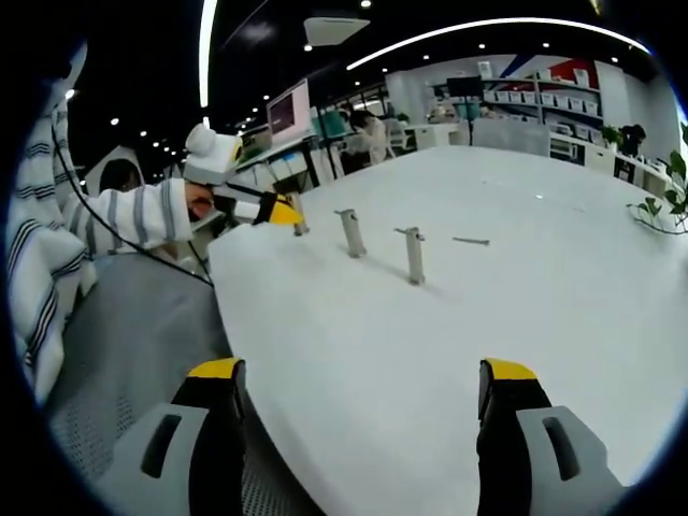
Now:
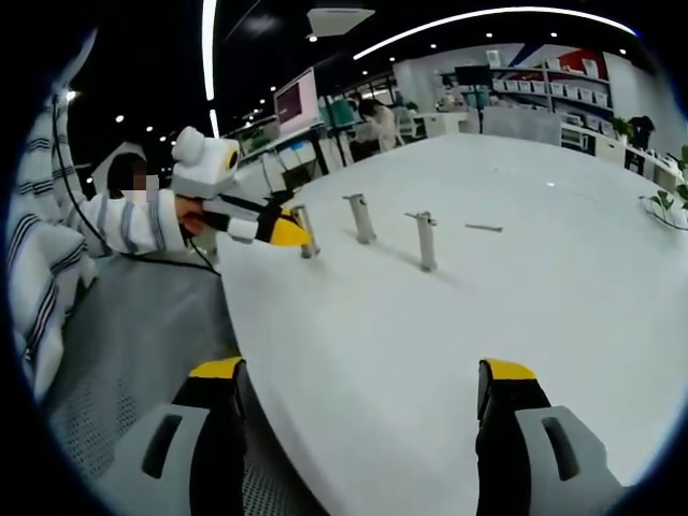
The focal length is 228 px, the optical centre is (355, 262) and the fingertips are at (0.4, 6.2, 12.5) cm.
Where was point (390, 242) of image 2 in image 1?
[380, 256]
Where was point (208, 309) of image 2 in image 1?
[200, 319]
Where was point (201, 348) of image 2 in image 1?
[195, 357]
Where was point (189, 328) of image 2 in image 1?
[183, 338]
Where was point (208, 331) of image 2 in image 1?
[200, 342]
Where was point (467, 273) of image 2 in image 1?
[454, 285]
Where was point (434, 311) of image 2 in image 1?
[423, 322]
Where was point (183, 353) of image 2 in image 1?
[178, 361]
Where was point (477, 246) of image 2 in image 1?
[465, 259]
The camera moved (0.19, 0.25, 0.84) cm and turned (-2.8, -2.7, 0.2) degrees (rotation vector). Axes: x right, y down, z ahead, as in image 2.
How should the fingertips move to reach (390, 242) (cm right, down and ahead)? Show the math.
In image 1: (380, 256)
Lens distortion: small
Without the rotation = (380, 256) rotated by (2.8, 2.7, -0.2) degrees = (391, 245)
Parallax in y = 245 - 242 = 3 px, too small to triangulate
Depth by eye ≈ 29.2 cm
Right of the camera = (x - centre x) · depth / focal length = (390 - 355) · 29.2 / 228 = 4.5 cm
Down from the camera = (y - centre y) · depth / focal length = (242 - 262) · 29.2 / 228 = -2.6 cm
From the fingertips = (right, down, depth) - fingertips = (4.5, -2.6, 29.2) - (0.4, 6.2, 12.5) = (4.1, -8.8, 16.7) cm
Between the fingers? no
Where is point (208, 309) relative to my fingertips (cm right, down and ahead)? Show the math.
In image 1: (200, 319)
Lens distortion: too large to triangulate
Depth by eye ≈ 26.1 cm
Right of the camera ≈ -20.2 cm
Down from the camera ≈ 6.4 cm
From the fingertips = (right, down, depth) - fingertips = (-20.2, 6.4, 26.1) - (0.4, 6.2, 12.5) = (-20.6, 0.2, 13.6) cm
Between the fingers? no
